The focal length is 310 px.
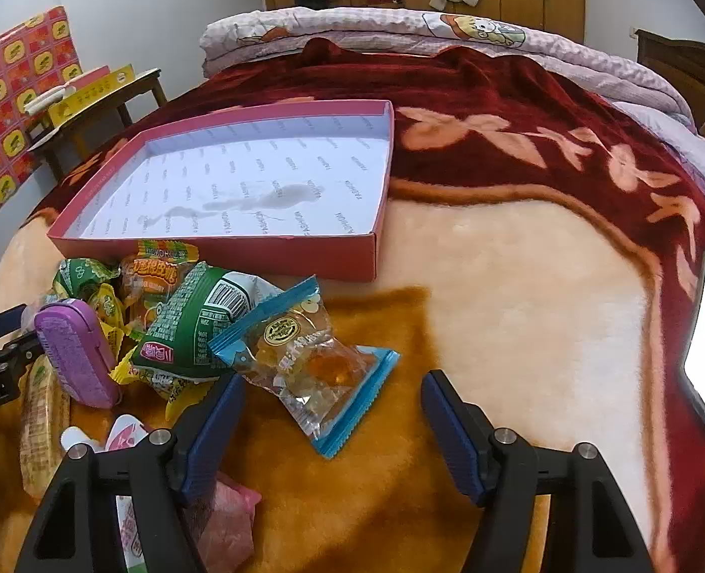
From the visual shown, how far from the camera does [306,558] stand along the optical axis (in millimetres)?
81

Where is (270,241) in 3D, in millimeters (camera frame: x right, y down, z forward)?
(-37, -21, 137)

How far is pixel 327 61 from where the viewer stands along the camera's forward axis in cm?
57.9

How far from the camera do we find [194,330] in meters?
0.107

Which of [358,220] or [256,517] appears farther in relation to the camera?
[358,220]

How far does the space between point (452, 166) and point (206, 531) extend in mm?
260

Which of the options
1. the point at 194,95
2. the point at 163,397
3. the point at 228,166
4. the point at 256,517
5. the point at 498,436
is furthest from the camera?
the point at 194,95

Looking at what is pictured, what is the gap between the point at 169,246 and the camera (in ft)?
0.448

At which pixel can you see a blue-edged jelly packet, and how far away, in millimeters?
(314, 359), 117 millimeters

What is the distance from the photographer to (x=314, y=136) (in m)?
0.256

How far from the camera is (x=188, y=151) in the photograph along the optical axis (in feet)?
0.881

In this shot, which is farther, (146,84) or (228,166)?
(146,84)

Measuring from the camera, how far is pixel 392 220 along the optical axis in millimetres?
184

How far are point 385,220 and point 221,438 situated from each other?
0.148 m

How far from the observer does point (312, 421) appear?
0.112 meters

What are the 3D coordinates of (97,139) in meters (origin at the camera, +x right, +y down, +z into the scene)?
(-1.300, -0.779, 1.047)

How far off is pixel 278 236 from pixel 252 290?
0.089 ft

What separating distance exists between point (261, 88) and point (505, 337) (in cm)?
52.3
